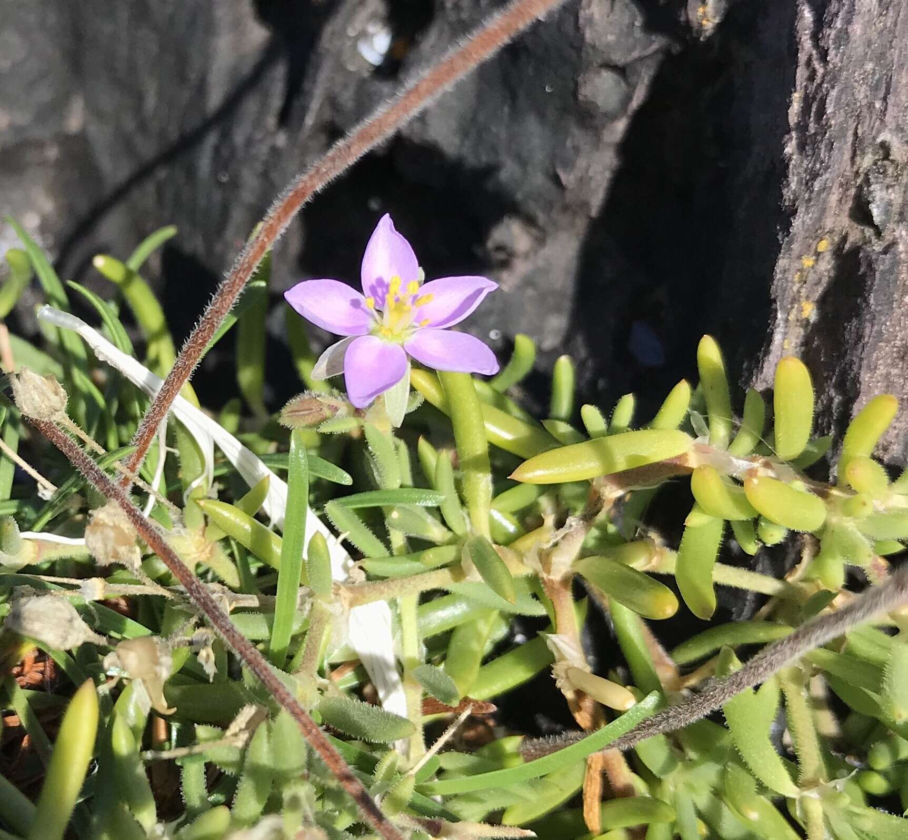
What's the grasp width for the pink flower at (393,319)?

Looks like 1.9 cm.

If you measured the longest edge of the narrow green leaf at (550,759) and of the white papery membrane, which would be greater?

The white papery membrane is bigger in reality.

how far away is the flower petal at (451,351) from the pink flower at (393,319)

0.7 cm or so.

In this picture, how far from the camera is the flower petal at (451,351)?

10.0 cm, roughly.

